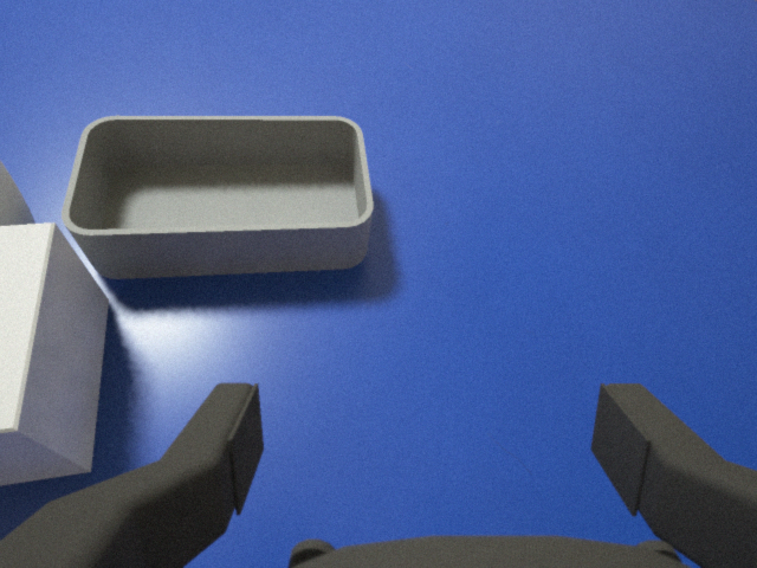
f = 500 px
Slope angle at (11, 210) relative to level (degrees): 87°
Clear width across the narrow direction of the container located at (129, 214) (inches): 2.4 inches
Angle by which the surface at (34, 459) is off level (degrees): 90°
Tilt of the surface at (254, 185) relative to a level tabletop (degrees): 0°
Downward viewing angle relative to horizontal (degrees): 58°
